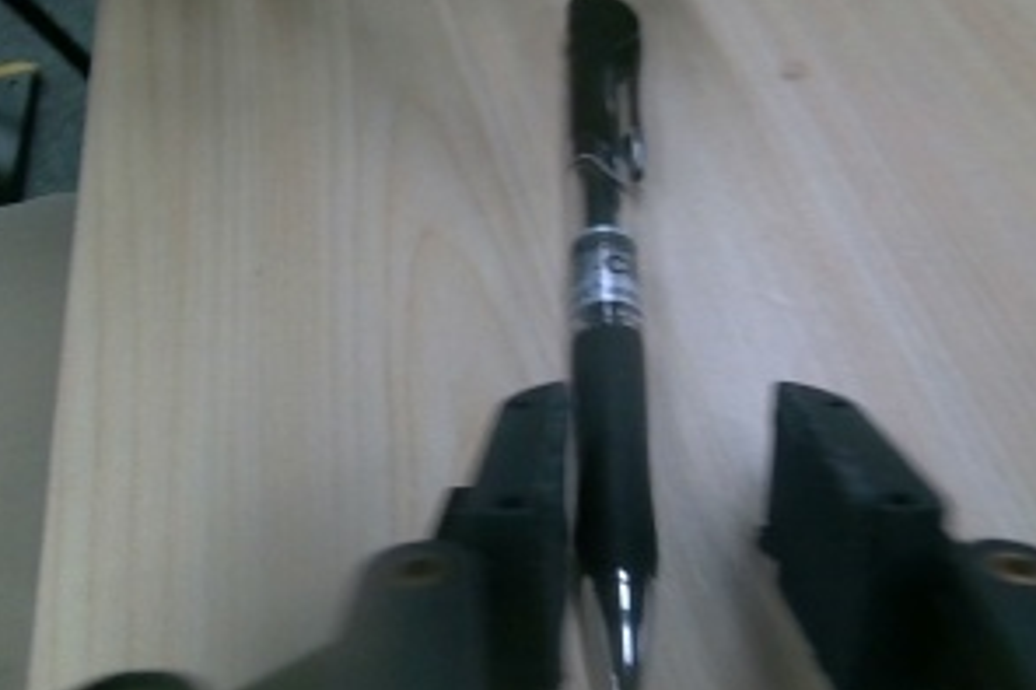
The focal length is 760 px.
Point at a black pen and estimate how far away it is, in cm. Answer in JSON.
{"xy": [614, 523], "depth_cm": 10.2}
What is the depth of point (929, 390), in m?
0.121
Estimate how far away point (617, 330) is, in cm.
12.2
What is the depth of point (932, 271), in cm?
13.2
